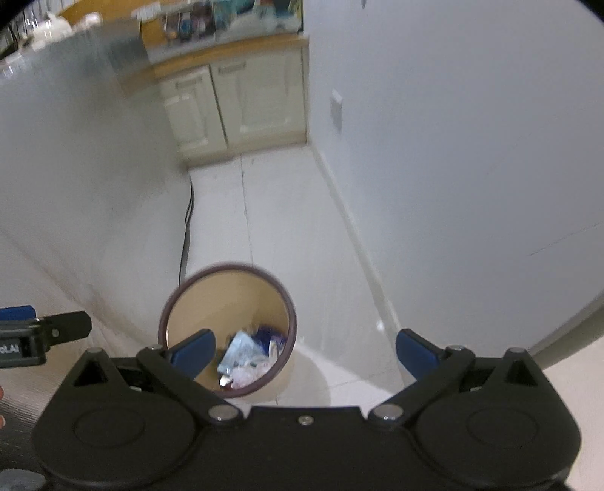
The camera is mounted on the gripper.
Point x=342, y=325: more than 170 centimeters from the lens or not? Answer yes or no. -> No
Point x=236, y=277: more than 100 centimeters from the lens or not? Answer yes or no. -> No
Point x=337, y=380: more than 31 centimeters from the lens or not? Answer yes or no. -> Yes
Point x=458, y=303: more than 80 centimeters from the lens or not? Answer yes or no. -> No
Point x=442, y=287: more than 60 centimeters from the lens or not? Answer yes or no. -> No
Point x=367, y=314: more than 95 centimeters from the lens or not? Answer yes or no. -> No
